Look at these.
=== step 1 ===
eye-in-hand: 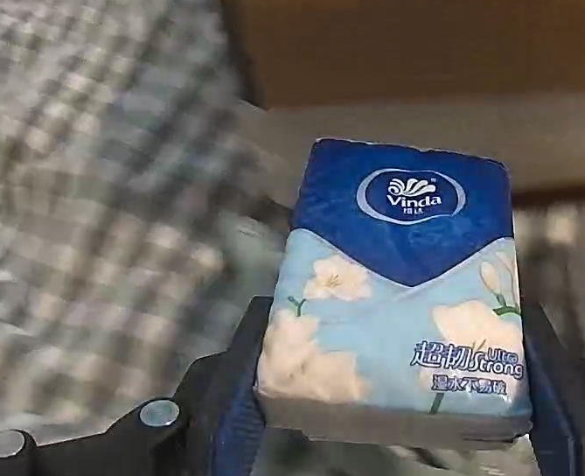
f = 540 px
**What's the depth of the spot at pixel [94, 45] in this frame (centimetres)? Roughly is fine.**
28 cm

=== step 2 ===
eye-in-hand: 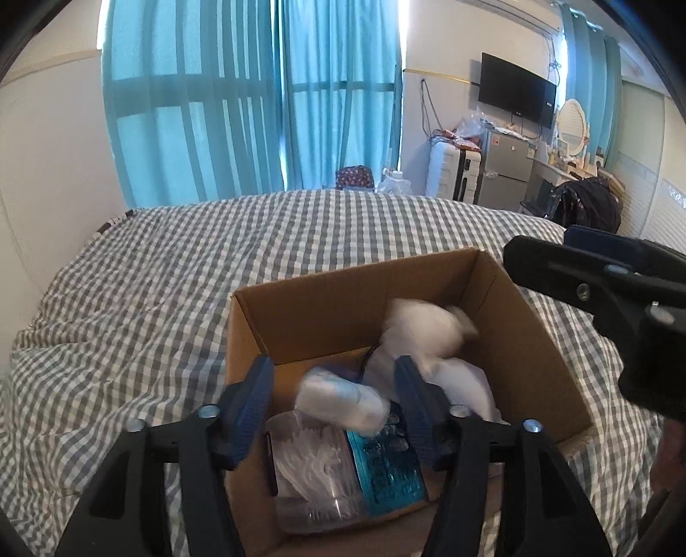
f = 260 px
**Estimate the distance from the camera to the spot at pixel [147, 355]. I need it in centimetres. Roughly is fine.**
24 cm

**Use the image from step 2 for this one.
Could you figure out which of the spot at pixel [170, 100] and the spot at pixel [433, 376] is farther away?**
the spot at pixel [170, 100]

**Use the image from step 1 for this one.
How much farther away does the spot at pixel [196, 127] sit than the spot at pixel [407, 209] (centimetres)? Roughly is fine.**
12 cm

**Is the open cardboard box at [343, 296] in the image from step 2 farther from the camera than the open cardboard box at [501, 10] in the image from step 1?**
yes

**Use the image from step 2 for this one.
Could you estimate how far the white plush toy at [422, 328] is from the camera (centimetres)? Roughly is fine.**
20 cm

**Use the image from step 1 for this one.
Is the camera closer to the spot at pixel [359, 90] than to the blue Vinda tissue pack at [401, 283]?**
no

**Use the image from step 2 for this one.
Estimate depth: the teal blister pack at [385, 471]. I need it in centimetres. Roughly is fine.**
16 cm

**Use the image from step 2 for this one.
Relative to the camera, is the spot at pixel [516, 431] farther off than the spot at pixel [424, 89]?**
no

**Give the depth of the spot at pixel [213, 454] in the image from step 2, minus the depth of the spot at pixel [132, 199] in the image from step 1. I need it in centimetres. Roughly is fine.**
-15 cm

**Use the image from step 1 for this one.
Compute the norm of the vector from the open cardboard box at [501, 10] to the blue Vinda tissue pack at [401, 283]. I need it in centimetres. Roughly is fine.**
8 cm

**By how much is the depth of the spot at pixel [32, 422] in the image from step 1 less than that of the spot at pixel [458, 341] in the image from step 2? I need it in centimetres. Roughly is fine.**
5 cm

